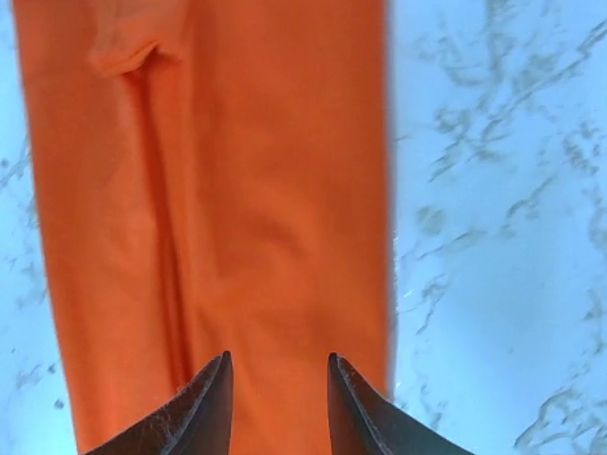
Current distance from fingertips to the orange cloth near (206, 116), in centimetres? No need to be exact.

15 cm away.

